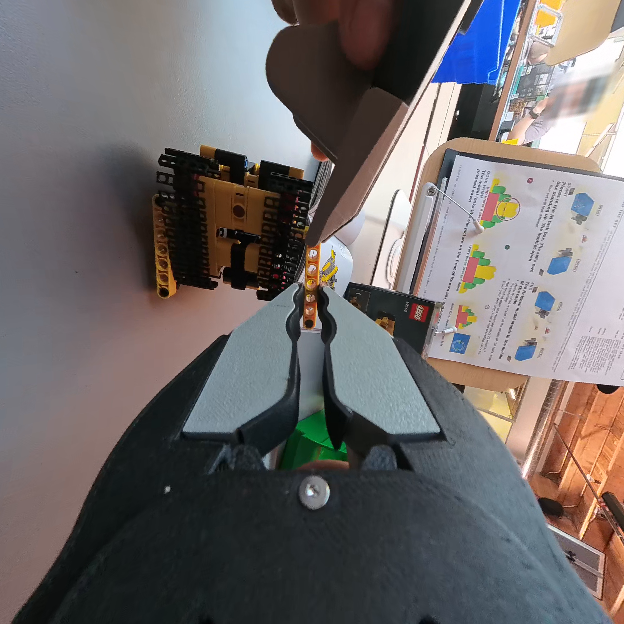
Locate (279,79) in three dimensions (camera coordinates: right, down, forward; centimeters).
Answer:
(-1.2, -9.0, 10.1)

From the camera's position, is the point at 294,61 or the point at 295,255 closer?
the point at 294,61

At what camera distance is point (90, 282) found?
129 millimetres

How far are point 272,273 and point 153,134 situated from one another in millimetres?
93

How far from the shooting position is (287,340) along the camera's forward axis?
0.312ft

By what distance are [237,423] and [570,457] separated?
23.799 ft

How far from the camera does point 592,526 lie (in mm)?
4062

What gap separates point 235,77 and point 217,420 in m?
0.20

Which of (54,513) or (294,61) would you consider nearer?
(294,61)

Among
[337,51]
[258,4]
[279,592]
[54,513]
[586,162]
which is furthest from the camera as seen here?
[586,162]

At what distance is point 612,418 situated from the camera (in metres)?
4.28

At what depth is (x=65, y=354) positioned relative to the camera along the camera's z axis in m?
0.13

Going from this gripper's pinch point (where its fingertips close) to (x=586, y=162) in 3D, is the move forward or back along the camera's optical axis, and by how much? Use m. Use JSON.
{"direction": "forward", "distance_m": 0.184}

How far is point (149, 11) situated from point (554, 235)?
0.47 meters

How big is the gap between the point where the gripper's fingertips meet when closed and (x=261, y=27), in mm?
173

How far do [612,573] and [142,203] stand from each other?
6442 mm

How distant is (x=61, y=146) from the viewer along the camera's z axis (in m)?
0.11

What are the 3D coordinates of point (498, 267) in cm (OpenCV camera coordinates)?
(26.6, -6.3, 37.4)

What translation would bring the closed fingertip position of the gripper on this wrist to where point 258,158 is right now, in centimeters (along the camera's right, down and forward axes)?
(-3.9, -9.9, 4.0)

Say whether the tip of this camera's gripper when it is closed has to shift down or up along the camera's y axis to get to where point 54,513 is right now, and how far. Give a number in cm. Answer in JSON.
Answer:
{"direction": "down", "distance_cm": 12.3}

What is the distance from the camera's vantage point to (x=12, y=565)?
0.433 ft

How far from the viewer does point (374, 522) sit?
0.151 ft

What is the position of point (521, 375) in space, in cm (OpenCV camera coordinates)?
(32.5, 9.9, 40.6)

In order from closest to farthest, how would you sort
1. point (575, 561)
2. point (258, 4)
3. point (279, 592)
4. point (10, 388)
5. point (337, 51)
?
1. point (279, 592)
2. point (337, 51)
3. point (10, 388)
4. point (258, 4)
5. point (575, 561)

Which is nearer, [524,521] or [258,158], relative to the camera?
[524,521]

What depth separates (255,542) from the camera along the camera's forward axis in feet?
0.14

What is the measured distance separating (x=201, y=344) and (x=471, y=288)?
1.222 ft
